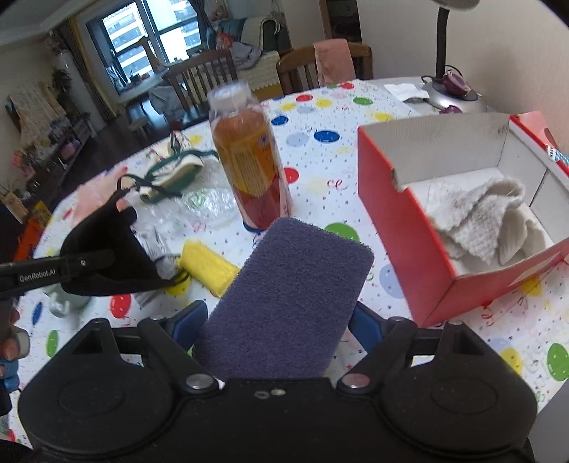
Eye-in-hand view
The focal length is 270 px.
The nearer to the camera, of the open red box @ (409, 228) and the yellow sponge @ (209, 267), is the open red box.
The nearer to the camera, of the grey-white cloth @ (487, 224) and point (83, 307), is the grey-white cloth @ (487, 224).
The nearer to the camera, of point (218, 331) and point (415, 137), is point (218, 331).
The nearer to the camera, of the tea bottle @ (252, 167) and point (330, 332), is point (330, 332).
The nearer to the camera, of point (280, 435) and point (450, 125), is point (280, 435).
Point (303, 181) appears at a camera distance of 382 mm.
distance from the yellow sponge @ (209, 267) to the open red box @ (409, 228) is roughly 211 mm
